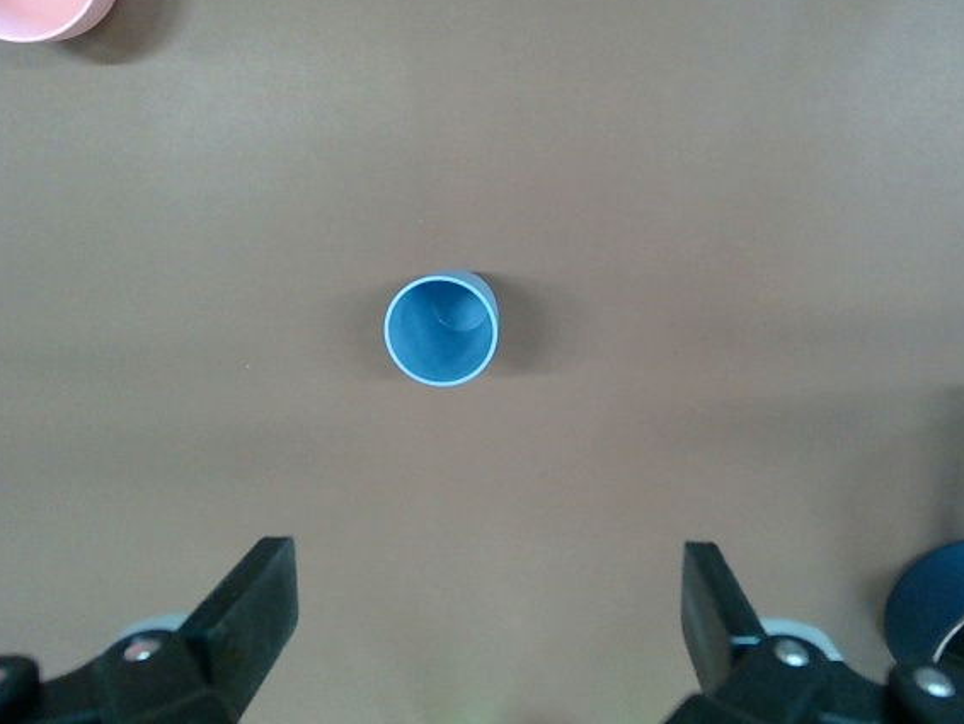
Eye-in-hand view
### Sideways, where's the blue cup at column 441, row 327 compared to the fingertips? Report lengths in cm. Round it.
7 centimeters to the left.

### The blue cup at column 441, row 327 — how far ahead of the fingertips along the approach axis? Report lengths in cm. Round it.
38 centimeters.

